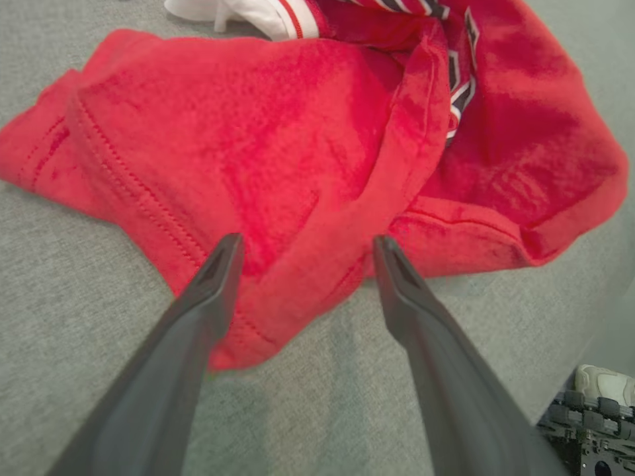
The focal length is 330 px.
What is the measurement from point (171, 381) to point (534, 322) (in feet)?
0.642

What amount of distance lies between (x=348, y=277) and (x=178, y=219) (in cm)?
6.6

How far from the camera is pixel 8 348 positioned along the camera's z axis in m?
0.099

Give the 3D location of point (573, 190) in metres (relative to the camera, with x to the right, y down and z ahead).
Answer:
(0.098, -0.018, 0.126)

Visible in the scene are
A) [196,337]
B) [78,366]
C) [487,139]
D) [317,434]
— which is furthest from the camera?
[487,139]

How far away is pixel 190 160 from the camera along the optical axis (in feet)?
0.385

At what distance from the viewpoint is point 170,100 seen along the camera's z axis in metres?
0.115

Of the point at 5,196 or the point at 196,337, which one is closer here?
the point at 196,337

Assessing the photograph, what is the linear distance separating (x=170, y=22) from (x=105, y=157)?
0.115 metres

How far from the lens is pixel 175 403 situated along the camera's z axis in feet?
0.203

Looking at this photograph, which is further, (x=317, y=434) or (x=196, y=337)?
(x=317, y=434)

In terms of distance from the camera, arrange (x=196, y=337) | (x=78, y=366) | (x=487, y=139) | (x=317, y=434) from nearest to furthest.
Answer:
(x=196, y=337) → (x=78, y=366) → (x=317, y=434) → (x=487, y=139)

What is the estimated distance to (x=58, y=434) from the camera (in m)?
0.097

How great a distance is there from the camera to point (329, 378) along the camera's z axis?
13.3 centimetres

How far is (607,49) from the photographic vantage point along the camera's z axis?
1.201 ft

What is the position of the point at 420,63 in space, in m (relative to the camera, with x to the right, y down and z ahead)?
(0.049, -0.084, 0.154)

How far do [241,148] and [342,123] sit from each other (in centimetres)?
5.1

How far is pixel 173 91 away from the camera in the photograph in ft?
0.380

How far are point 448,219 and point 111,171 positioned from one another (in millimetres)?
129

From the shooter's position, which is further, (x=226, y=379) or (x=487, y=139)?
(x=487, y=139)

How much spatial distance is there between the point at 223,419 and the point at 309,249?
69 mm

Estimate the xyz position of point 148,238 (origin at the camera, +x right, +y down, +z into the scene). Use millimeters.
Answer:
(-62, 0, 115)

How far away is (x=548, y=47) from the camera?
0.426 feet
